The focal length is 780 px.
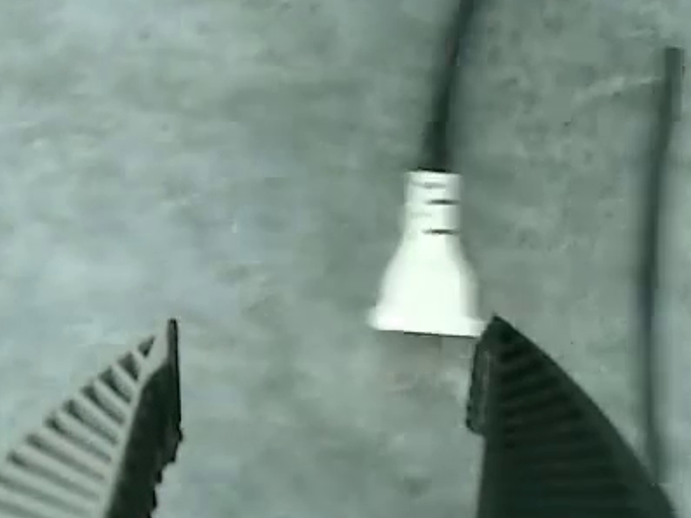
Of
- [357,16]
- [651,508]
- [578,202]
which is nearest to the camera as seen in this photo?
[651,508]

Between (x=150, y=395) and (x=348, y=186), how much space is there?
0.312 ft

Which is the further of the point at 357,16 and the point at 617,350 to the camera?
the point at 617,350

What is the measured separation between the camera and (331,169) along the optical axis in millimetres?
188

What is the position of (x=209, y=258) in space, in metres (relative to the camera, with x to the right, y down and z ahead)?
(-0.032, 0.000, 0.185)

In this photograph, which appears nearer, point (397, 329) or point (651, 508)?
point (651, 508)

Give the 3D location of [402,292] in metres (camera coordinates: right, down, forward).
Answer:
(0.014, 0.008, 0.197)

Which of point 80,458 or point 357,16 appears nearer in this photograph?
point 80,458

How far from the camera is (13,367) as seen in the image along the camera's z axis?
18.0 centimetres

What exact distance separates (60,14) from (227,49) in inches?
1.50

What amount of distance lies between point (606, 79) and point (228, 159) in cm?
9.5

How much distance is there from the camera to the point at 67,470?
9.0 cm

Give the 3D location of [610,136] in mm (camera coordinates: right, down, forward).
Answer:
(65, -31, 203)

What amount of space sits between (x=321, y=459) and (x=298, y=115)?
3.39 inches

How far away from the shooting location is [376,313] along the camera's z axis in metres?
0.197

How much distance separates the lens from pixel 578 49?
196 mm

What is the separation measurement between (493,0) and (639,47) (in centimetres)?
4.0

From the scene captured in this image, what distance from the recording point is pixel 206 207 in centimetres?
18.3

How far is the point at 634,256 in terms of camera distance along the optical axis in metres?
0.210

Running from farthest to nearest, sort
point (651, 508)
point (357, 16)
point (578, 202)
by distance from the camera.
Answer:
point (578, 202)
point (357, 16)
point (651, 508)

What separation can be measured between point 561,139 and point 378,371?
73 mm

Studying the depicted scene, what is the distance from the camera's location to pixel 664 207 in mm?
210

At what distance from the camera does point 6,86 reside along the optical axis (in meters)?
0.167
